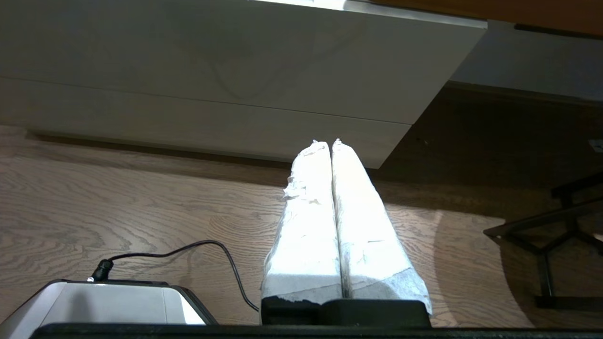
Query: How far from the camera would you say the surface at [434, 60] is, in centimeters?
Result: ~43.7 centimeters
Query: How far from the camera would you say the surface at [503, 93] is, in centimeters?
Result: ~105.7 centimeters
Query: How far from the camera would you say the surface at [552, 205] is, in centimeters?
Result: ~93.7 centimeters
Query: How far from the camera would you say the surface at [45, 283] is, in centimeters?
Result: ~80.0 centimeters
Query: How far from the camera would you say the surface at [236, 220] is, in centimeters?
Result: ~88.1 centimeters
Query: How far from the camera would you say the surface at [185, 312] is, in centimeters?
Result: ~56.4 centimeters
